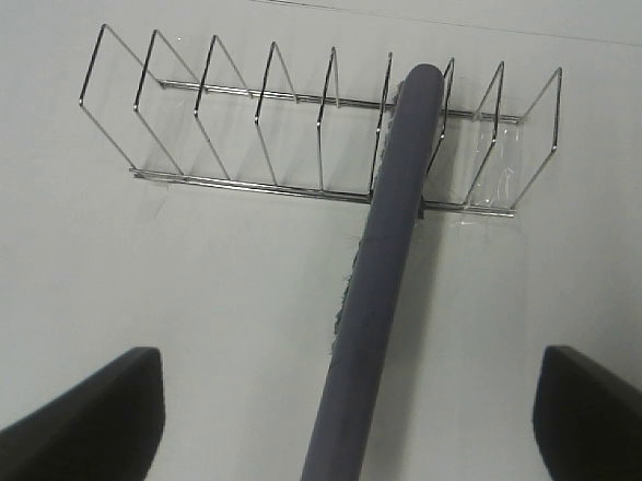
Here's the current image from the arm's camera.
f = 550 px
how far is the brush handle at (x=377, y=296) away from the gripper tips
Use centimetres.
17.3
